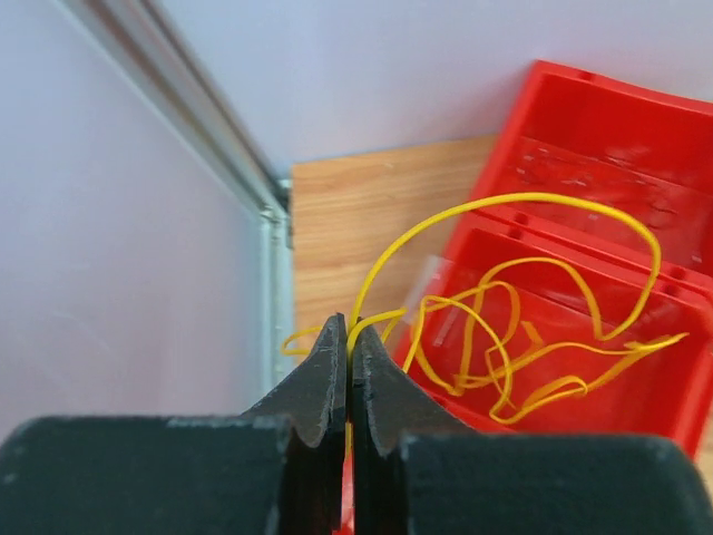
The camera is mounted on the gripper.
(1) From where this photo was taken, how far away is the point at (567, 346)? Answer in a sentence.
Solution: The camera is separated from the point at (567, 346) by 33.4 cm.
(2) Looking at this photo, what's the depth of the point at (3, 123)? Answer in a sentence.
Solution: Seen from the camera, the point at (3, 123) lies at a depth of 18.6 cm.
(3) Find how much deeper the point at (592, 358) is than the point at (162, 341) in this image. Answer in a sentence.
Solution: In this image, the point at (592, 358) is behind the point at (162, 341) by roughly 5.3 cm.
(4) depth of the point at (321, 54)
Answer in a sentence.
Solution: From the viewpoint of this photo, the point at (321, 54) is 31.2 cm away.
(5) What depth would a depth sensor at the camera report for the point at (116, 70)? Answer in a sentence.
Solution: The image puts the point at (116, 70) at a depth of 26.4 cm.
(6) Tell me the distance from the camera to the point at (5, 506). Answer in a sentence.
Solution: Looking through the camera, the point at (5, 506) is about 3.0 cm away.
